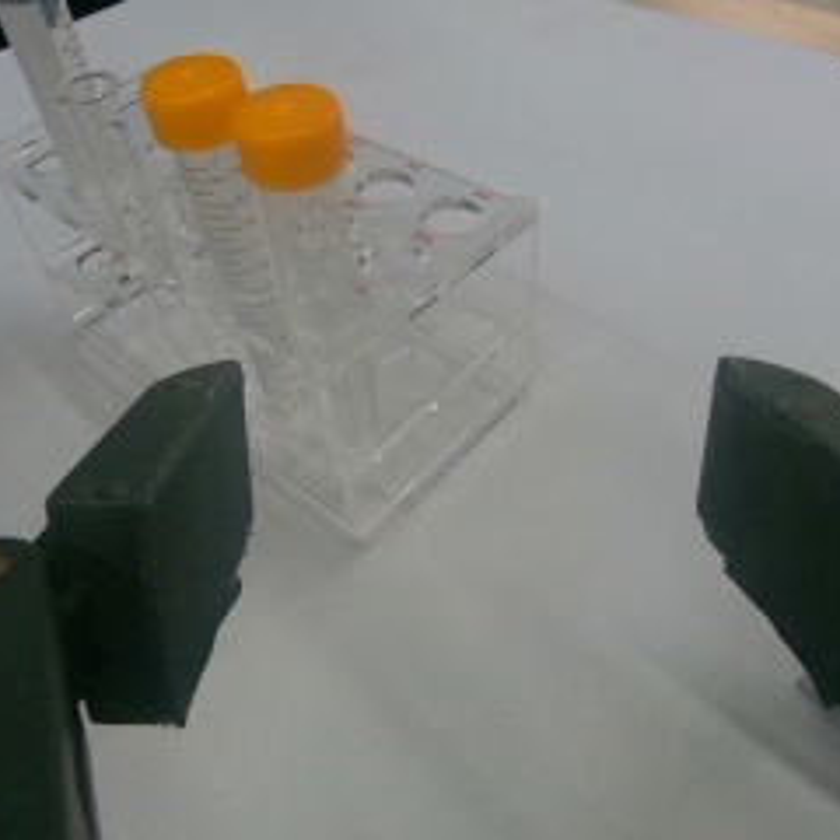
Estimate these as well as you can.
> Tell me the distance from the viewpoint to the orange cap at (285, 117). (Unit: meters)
About 0.137 m from the camera.
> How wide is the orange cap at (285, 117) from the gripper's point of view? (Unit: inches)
It measures about 0.8 in.
